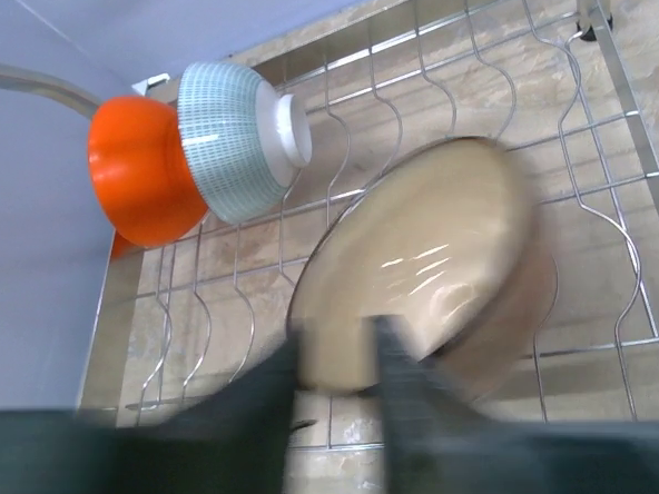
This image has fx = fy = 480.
the spot at pixel column 438, row 179 depth estimate	21 centimeters
the spot at pixel column 317, row 87 distance from lens	44 centimeters
the spot at pixel column 463, row 268 depth estimate	18 centimeters
farther target (the spot at pixel column 601, row 43, the spot at pixel column 176, row 388)	The spot at pixel column 176, row 388
